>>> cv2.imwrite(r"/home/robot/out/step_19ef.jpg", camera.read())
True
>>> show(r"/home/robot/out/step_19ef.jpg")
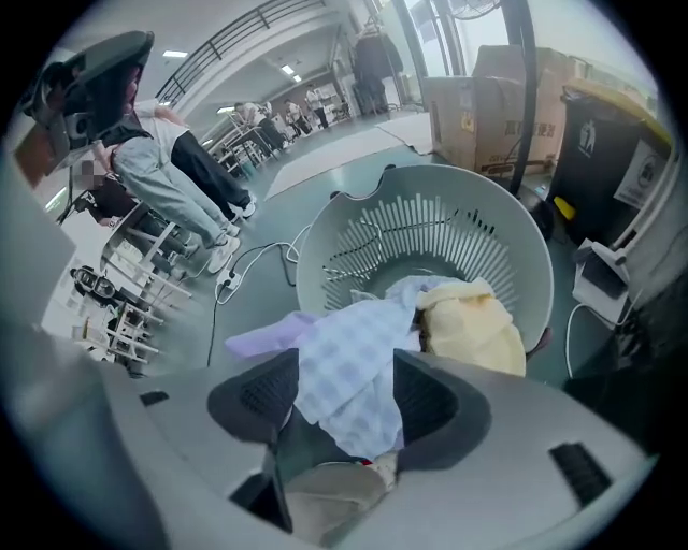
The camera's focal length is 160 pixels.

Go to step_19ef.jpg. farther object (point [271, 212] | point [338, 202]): Point [271, 212]
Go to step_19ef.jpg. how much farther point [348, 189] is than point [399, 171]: 0.644 metres
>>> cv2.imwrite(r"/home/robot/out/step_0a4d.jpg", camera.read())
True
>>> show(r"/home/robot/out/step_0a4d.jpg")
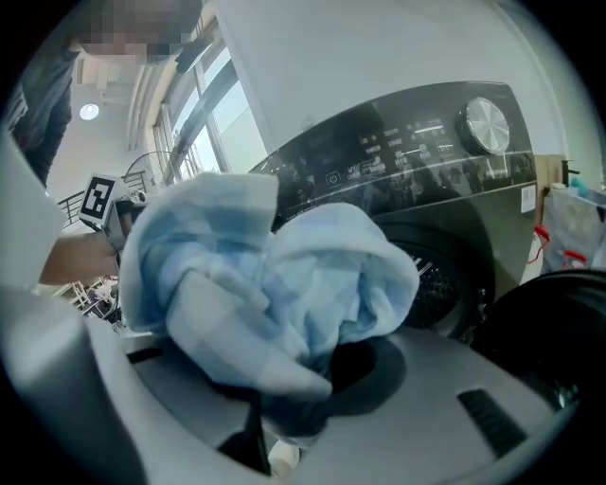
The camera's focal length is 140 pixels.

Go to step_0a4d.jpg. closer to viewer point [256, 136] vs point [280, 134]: Point [280, 134]
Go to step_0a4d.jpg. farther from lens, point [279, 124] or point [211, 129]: Point [211, 129]
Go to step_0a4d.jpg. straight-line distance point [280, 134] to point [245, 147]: 0.783 metres
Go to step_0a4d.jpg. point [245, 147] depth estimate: 1.419 metres
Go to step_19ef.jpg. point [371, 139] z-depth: 1.378 metres
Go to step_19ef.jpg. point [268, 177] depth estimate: 1.911 metres
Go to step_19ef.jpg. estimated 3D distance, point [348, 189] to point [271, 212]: 0.634 metres
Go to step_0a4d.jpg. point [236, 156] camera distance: 1.539 metres
